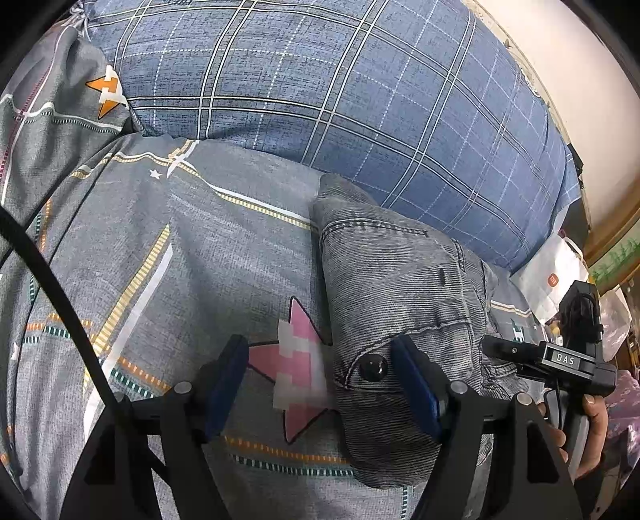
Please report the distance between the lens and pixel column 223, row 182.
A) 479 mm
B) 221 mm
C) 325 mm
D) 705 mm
B
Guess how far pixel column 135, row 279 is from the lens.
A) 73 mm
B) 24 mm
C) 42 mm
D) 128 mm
D
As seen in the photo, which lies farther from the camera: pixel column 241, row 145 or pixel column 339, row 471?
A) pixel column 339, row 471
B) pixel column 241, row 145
B
